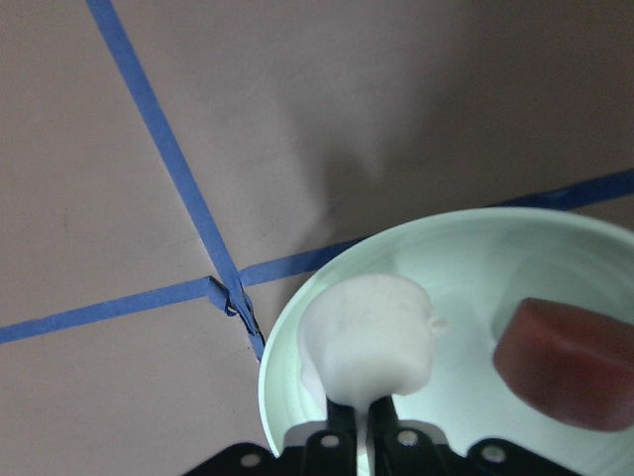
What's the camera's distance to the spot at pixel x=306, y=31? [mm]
Roughly 178 mm

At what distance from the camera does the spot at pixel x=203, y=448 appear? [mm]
Roughly 264 mm

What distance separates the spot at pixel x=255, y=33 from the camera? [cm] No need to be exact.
Roughly 18 cm

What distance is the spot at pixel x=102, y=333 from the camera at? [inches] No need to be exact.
Roughly 10 in

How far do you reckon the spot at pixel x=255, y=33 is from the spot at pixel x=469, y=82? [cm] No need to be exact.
Roughly 9 cm

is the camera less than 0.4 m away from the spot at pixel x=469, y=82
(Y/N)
Y

